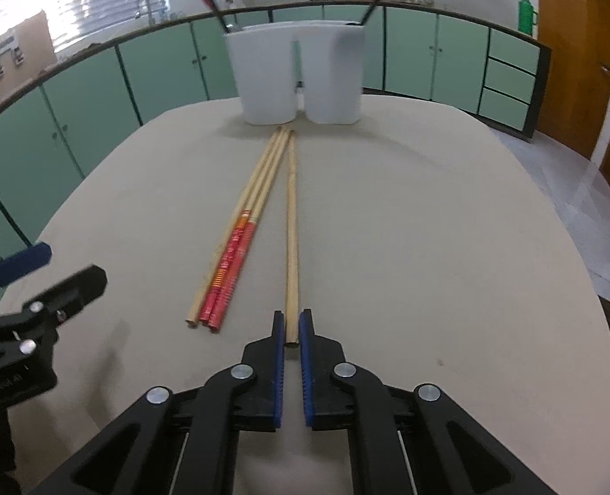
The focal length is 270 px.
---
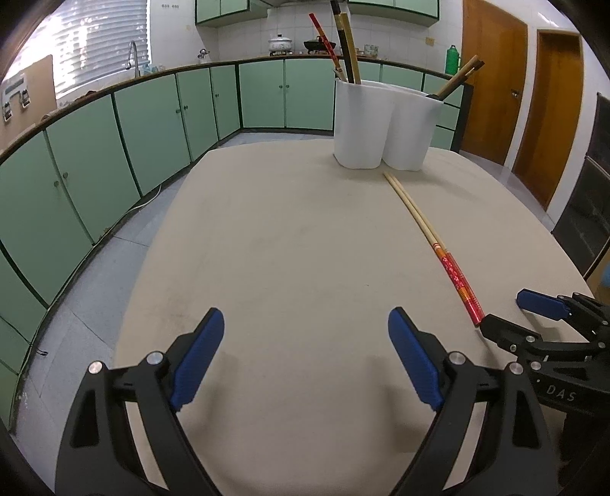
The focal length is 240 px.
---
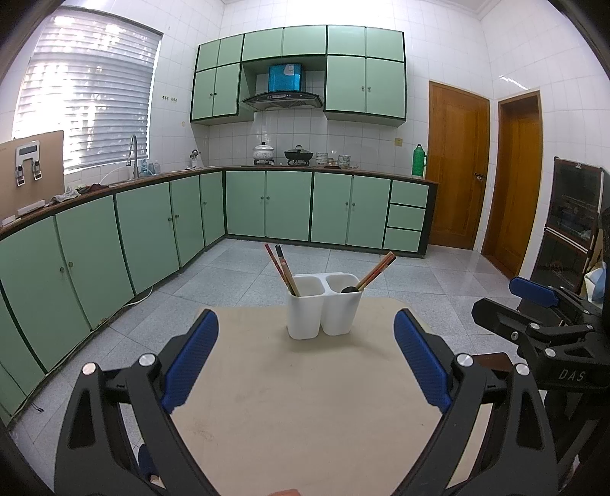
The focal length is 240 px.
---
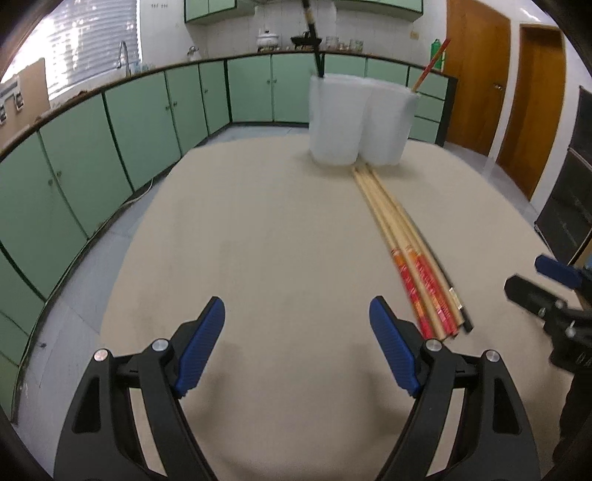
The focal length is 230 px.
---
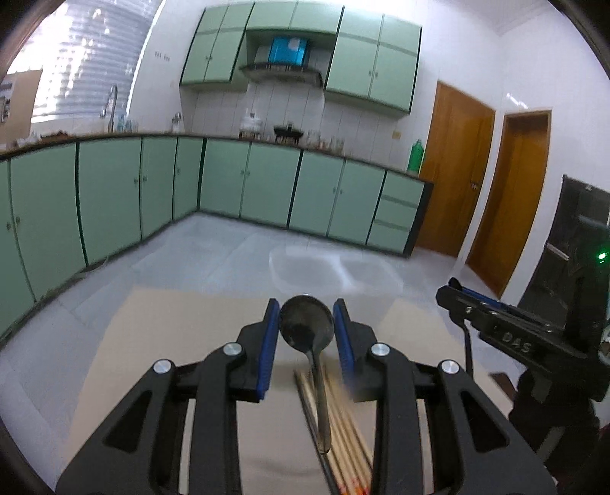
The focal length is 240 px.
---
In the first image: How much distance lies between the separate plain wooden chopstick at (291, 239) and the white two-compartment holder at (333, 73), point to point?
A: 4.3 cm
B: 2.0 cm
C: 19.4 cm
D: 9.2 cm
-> C
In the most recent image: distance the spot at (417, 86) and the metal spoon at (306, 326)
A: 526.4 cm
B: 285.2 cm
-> B
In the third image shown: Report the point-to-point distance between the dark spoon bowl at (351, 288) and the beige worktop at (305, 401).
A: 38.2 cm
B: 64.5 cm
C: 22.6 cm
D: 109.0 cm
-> C
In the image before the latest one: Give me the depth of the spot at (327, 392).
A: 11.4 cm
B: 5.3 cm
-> A
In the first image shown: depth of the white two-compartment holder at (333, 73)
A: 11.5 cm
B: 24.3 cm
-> B
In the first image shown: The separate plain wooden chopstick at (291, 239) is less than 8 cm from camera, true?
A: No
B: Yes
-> A
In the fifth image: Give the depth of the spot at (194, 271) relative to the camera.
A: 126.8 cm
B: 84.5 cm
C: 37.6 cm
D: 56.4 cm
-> A
